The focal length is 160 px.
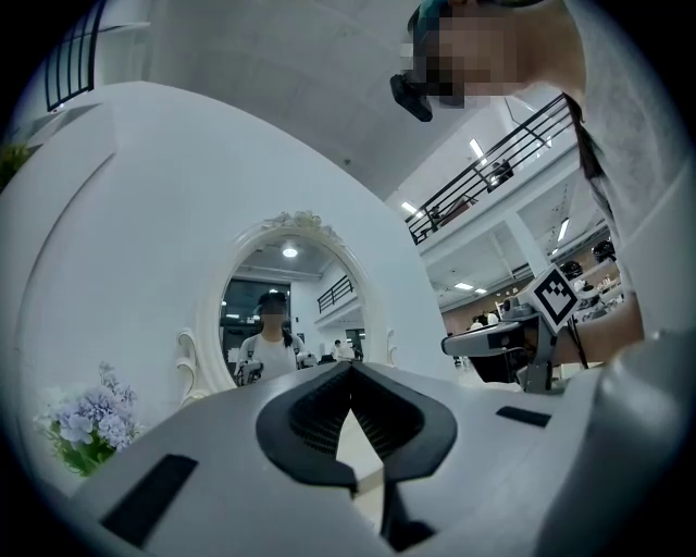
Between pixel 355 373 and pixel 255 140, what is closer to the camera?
pixel 355 373

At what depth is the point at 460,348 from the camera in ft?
0.591

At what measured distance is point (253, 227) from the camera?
443 millimetres

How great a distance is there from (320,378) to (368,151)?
468.8 centimetres

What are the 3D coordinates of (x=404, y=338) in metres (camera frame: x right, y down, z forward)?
(0.230, 0.240, 0.626)

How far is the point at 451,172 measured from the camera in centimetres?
364.9

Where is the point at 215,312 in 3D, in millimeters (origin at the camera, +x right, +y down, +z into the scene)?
(-304, 76, 316)

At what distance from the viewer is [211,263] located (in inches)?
13.70

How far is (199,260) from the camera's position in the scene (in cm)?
34.0

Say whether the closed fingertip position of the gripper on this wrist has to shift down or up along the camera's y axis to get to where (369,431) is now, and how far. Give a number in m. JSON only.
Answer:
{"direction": "down", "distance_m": 0.039}

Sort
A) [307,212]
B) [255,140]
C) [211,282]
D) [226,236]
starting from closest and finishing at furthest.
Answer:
[211,282], [226,236], [307,212], [255,140]

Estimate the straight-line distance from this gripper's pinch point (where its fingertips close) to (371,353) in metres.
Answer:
0.449

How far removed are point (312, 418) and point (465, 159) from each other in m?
5.735

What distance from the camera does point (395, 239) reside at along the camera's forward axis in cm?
103.3

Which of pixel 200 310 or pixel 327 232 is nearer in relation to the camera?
pixel 200 310

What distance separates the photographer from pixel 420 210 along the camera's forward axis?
11.094 ft

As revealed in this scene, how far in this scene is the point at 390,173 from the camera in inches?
153.17

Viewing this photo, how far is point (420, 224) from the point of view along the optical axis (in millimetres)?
3650

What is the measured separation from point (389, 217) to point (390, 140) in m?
3.536

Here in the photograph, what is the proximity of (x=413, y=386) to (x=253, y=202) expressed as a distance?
661 mm

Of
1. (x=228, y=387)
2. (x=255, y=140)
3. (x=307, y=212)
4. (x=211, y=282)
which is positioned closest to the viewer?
(x=228, y=387)

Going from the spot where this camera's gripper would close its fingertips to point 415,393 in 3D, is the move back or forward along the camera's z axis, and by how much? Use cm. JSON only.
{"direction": "back", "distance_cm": 4.9}

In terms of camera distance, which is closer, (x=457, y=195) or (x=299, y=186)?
(x=299, y=186)

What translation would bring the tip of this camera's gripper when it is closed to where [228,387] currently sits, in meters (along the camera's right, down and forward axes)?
(-0.250, 0.167, 0.145)

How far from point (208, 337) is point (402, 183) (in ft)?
16.857

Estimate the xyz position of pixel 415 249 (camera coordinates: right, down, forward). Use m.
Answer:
(0.532, -0.237, 1.208)

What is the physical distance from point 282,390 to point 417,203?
5629 mm
